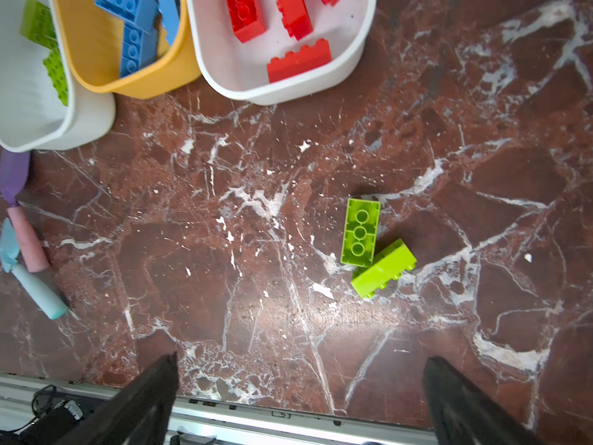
- Which vertical rule-of-thirds line is the blue lego at (139, 50) nearer to: right or left?
- Left
- Cutting a strip off one side of this photo to lose the blue lego at (139, 50) but keep the green lego at (364, 210), which side should I cut, left or right?
- Left
- To drag the yellow tub at (92, 31) toward the centre of the photo, which way should it be pulled, left or right?
- Right
